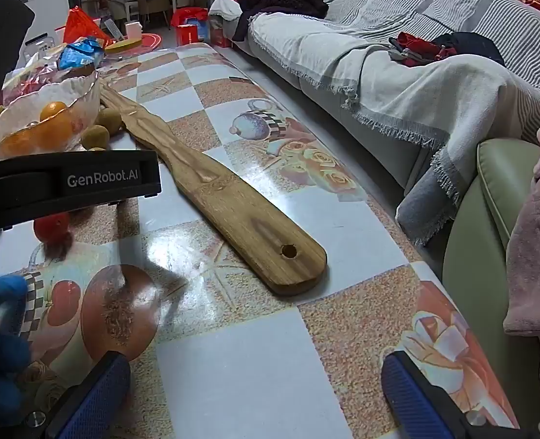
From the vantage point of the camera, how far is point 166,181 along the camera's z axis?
0.185m

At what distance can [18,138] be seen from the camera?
15.8 centimetres

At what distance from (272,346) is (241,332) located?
0.014 m

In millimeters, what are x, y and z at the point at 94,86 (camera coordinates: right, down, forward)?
(-145, -121, 206)

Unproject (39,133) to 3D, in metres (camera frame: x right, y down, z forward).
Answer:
(-0.169, -0.074, 0.169)

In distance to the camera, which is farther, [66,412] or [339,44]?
[339,44]

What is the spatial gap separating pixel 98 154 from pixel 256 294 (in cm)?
8.7

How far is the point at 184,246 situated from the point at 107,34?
3.625ft

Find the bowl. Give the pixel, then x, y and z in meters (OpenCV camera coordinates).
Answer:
(67, 94), at (-0.209, -0.145, 0.245)

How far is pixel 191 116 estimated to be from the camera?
0.790ft

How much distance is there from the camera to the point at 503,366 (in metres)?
0.379

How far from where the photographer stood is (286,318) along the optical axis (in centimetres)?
11.9

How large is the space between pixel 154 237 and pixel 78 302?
5.3 cm

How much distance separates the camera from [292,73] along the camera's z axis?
124.3 cm

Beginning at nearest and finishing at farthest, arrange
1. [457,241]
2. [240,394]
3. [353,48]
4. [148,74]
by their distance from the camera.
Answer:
[240,394]
[148,74]
[457,241]
[353,48]

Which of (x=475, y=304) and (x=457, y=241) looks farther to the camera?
(x=457, y=241)

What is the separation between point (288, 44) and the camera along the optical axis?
1234 mm

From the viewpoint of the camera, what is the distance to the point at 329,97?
1.043 metres
